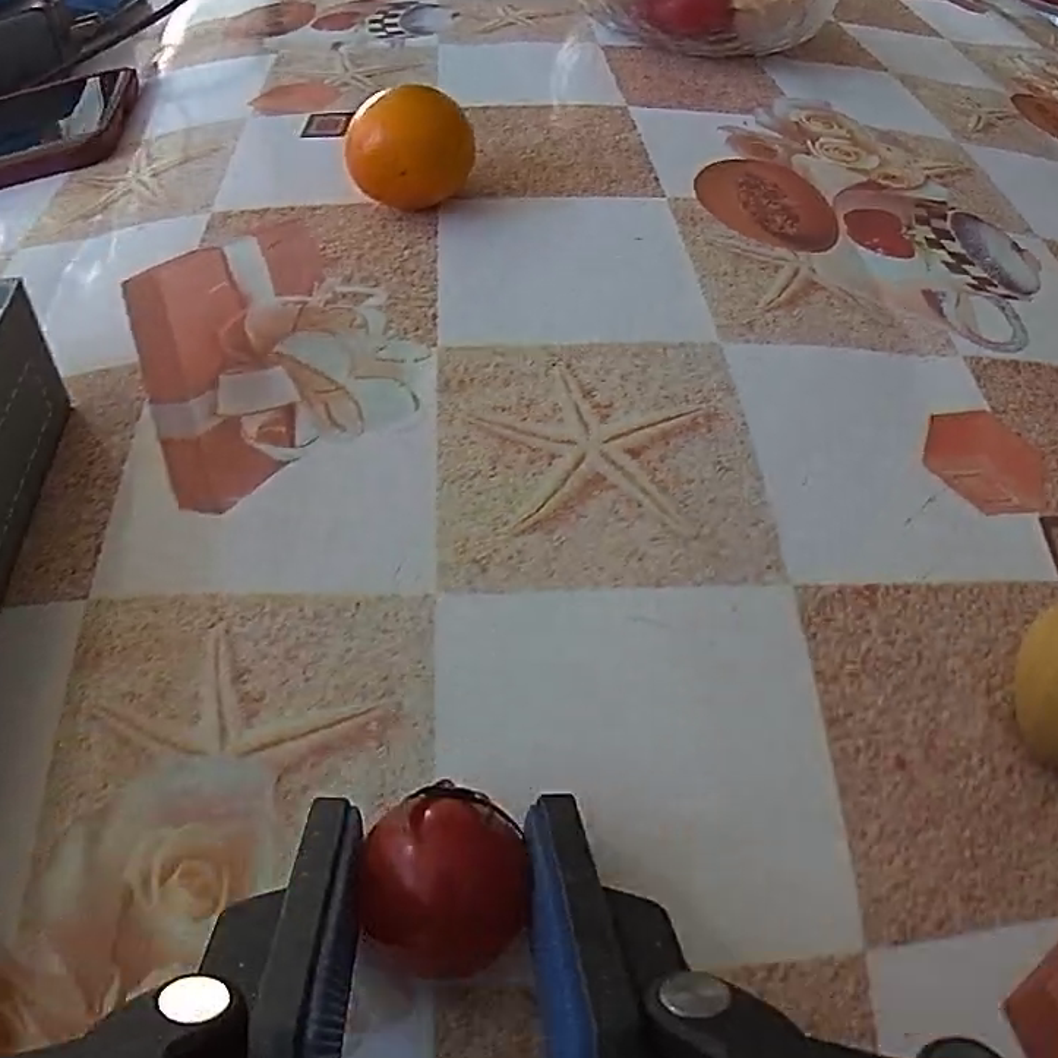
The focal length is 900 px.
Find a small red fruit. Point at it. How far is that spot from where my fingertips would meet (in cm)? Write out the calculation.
Where the fingertips would meet: pixel (435, 837), depth ≈ 13.1 cm
Small red fruit: pixel (447, 875), depth ≈ 10.4 cm
Forward = object depth − fingertip depth = 10.4 − 13.1 = -2.7 cm
Right of the fingertips ≈ 0.1 cm
Down from the fingertips ≈ -0.2 cm
Total distance = √(forward² + right² + down²) = √((-2.7)² + 0.1² + (-0.2)²) = 2.7 cm
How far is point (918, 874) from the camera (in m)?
0.119
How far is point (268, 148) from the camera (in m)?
0.251
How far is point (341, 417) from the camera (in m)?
0.178
